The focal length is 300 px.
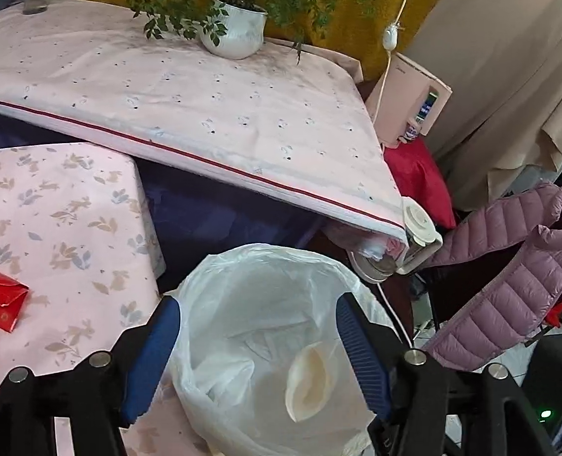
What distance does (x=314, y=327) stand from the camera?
410 mm

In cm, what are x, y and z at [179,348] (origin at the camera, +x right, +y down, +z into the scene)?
(-8.2, 10.0, 22.5)

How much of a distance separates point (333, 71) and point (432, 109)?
330 millimetres

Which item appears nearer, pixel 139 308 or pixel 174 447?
pixel 174 447

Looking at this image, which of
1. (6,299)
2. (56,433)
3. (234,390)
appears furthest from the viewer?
(234,390)

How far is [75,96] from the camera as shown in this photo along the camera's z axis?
34.4cm

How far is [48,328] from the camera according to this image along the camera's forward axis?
0.668 ft

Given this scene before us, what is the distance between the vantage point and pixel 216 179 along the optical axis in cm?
40.5

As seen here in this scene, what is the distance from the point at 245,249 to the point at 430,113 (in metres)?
0.644

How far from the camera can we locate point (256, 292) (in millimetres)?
392

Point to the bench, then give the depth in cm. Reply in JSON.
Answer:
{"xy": [68, 214], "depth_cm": 28.3}

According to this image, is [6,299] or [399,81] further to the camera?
[399,81]

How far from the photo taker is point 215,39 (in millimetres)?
590

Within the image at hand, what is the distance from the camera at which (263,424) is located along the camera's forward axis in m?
0.376

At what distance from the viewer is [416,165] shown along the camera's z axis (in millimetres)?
786

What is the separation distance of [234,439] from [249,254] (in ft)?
0.633

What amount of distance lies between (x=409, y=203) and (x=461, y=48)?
0.552 m

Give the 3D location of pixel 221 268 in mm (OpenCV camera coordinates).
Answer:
(-60, 41, 301)
